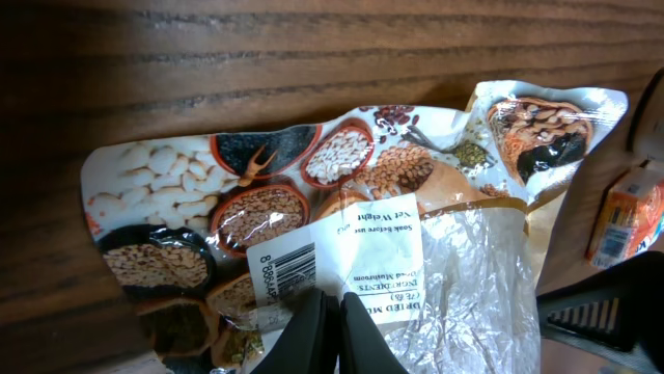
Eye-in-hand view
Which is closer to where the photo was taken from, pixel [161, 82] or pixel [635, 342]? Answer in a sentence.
From the camera's viewpoint, the closer of pixel [161, 82] and pixel [635, 342] is pixel [161, 82].
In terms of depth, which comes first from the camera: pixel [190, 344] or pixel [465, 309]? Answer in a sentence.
In the comparison between pixel [190, 344] and pixel [465, 309], the closer to the camera is pixel [190, 344].
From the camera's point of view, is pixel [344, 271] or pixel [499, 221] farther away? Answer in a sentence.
Of pixel [499, 221] and pixel [344, 271], the camera is farther from pixel [499, 221].
